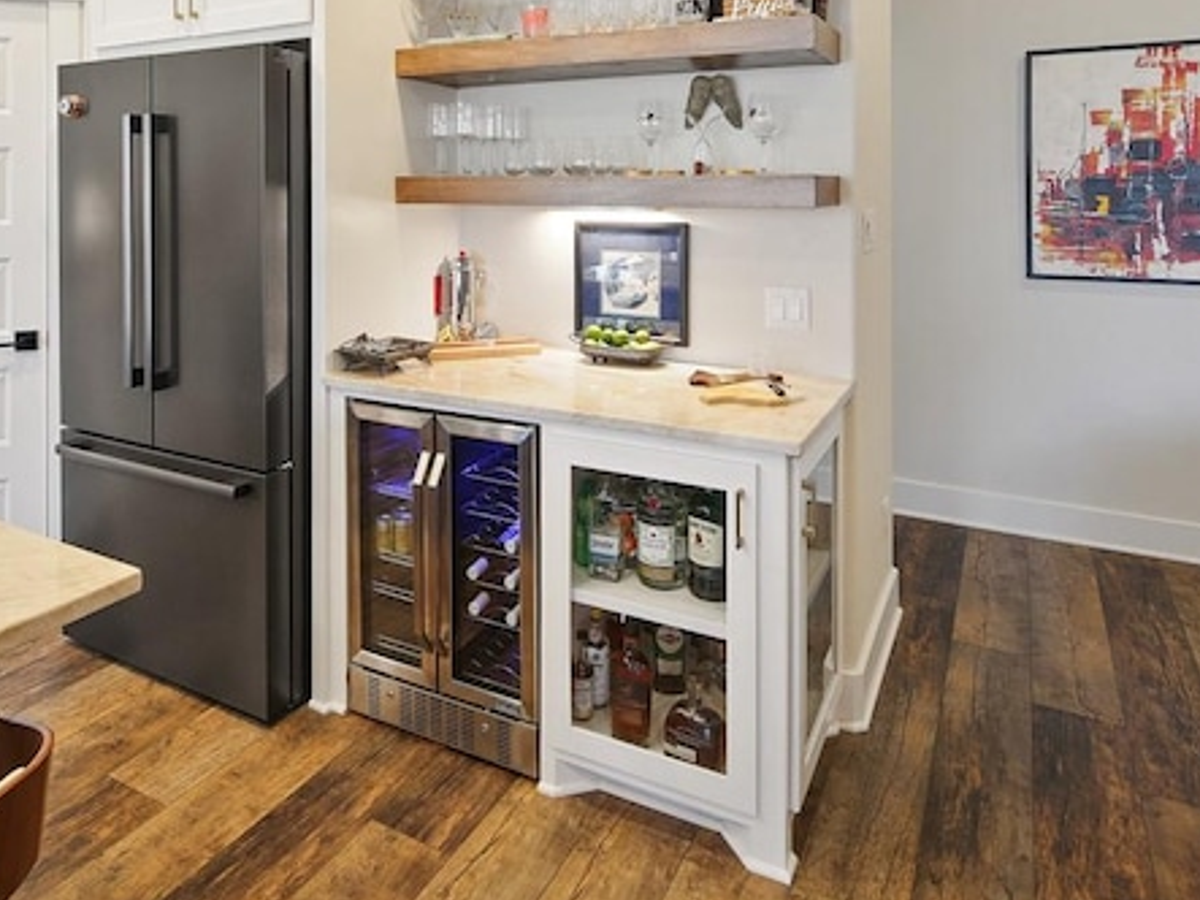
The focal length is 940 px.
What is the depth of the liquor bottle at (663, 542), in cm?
225.0
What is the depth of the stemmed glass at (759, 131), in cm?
265.4
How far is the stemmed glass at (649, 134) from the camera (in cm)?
278.3
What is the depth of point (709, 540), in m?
2.166
